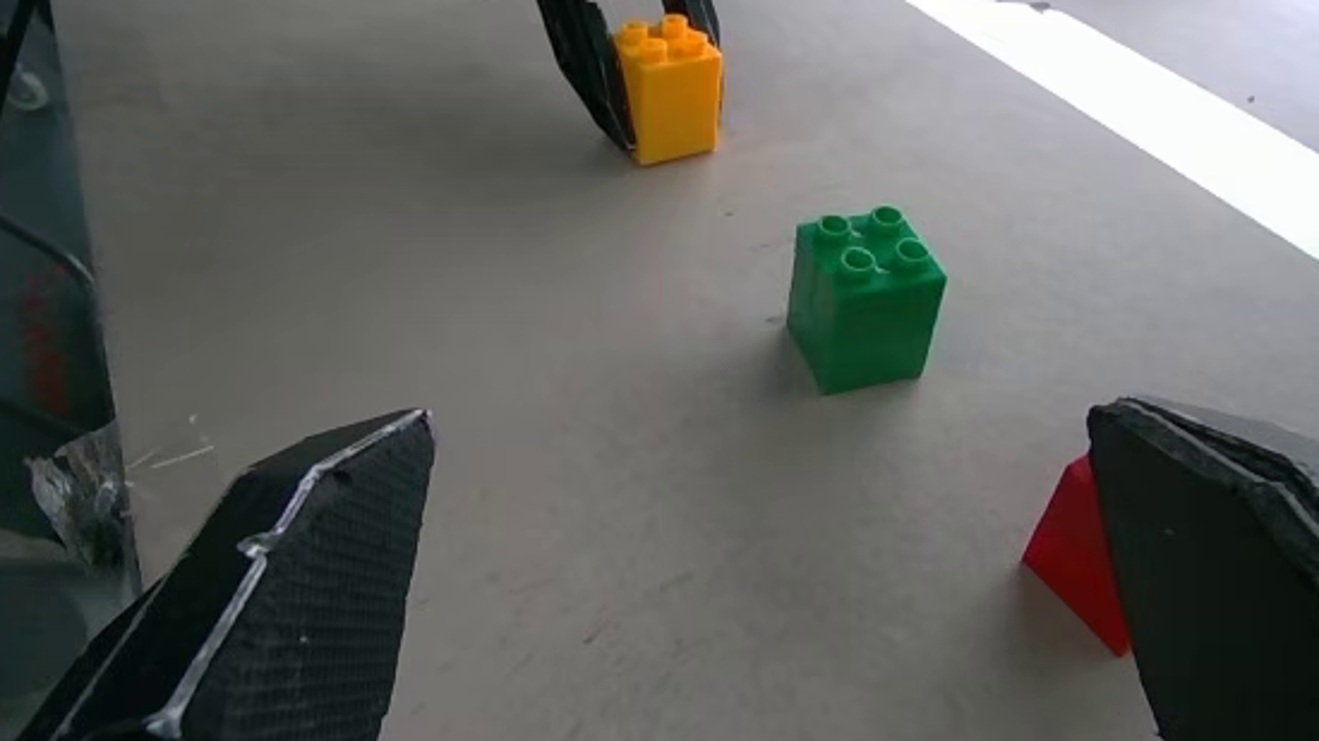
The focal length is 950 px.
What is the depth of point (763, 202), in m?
0.33
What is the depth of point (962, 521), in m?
0.23
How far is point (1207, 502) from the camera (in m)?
0.08
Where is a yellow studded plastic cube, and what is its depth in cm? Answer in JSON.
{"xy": [675, 65], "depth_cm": 31.6}
